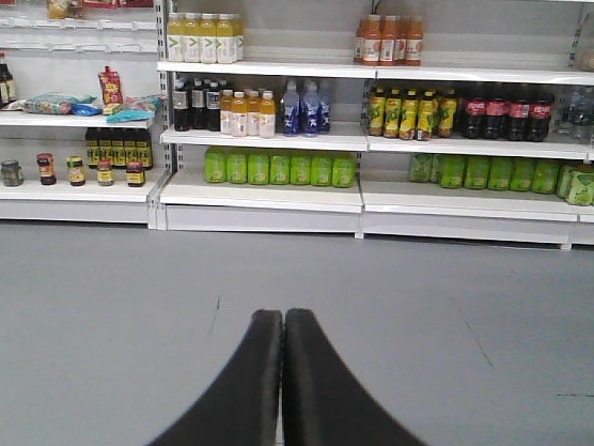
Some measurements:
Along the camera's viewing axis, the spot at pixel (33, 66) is 249 centimeters out.
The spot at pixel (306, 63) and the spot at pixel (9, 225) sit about 150 centimeters from each other.
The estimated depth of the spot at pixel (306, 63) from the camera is 229 centimeters.
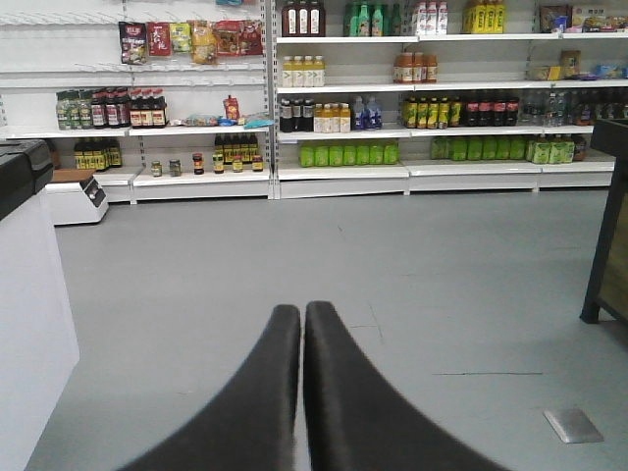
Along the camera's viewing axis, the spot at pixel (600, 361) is 162 centimeters out.
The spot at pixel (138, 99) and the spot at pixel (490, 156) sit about 247 centimeters from each other.
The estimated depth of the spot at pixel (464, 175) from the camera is 332 centimeters.
